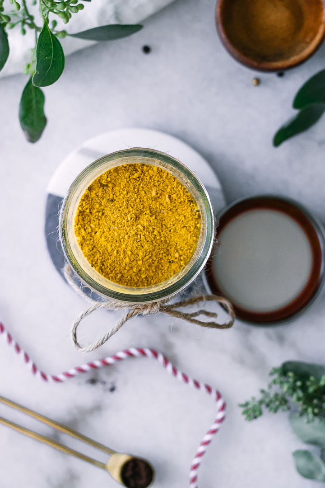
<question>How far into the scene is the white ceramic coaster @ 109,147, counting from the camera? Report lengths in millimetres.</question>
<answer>351 mm, roughly.</answer>
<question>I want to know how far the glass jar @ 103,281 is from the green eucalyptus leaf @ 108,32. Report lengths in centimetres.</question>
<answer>About 15.4 cm apart.</answer>
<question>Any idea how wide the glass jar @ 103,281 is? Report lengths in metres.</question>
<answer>My estimate is 0.073 m.</answer>
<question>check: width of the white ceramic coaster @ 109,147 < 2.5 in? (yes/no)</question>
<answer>No</answer>
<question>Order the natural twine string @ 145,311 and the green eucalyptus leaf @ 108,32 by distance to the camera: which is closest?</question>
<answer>The natural twine string, by the look of it.</answer>
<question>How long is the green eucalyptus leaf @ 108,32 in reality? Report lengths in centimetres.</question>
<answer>It comes to about 4.3 cm.</answer>
